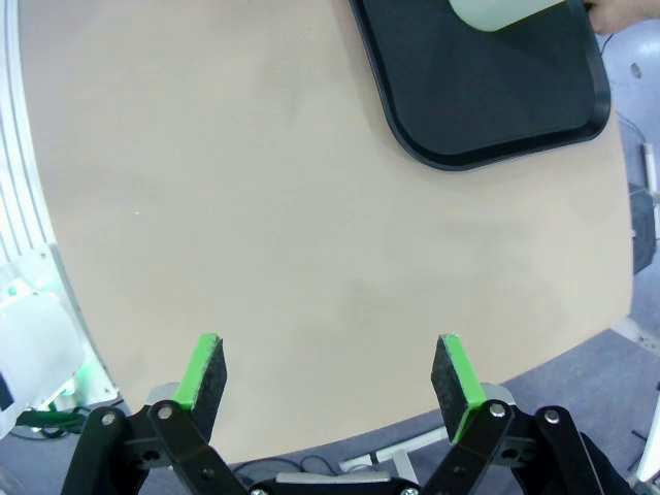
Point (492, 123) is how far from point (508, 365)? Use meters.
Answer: 0.255 m.
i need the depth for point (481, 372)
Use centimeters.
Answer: 36.6 cm.
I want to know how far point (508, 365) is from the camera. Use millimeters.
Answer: 369 mm.
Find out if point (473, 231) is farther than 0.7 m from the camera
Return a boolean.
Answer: False
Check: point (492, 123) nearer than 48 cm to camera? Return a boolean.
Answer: True
